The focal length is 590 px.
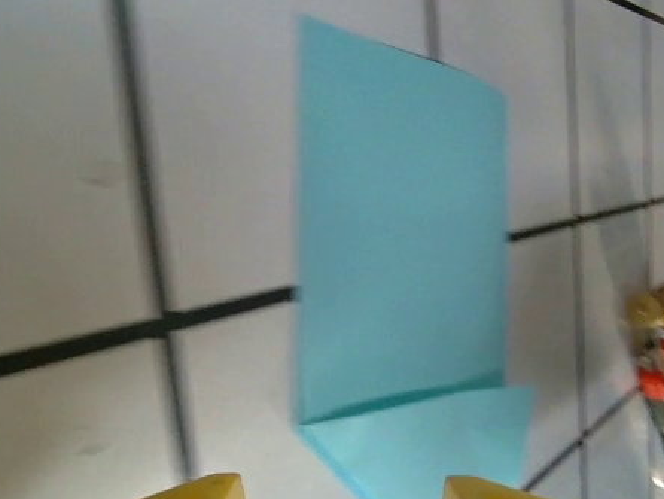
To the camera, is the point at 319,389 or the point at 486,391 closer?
the point at 319,389

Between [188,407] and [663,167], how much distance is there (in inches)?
13.05

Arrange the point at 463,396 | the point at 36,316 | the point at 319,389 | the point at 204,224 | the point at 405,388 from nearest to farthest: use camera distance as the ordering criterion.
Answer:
the point at 36,316, the point at 204,224, the point at 319,389, the point at 405,388, the point at 463,396

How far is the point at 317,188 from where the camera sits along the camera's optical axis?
145mm

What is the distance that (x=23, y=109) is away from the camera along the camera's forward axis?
0.098 meters

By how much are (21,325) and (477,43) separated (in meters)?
0.163

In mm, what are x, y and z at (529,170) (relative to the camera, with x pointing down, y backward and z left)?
(-30, -226, -75)

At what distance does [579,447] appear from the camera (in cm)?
26.5

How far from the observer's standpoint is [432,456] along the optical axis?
181 mm

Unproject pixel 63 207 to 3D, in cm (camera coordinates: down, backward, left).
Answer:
(-0.7, -10.2, 4.6)

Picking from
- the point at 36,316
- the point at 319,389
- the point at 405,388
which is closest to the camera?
the point at 36,316

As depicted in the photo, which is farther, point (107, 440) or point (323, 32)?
point (323, 32)

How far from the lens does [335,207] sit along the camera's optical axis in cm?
15.0

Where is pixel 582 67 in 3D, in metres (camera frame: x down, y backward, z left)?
(-0.079, -0.262, -0.110)

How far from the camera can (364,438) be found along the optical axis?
0.157 metres

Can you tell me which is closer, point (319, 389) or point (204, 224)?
point (204, 224)

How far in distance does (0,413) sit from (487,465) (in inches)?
6.47

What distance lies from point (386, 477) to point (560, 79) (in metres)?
0.174

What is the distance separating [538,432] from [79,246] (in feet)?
0.646

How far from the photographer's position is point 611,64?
28.5 centimetres

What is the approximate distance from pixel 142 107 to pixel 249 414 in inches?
2.68

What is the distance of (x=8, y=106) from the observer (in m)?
0.096

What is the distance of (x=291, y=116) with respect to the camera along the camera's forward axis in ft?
0.458
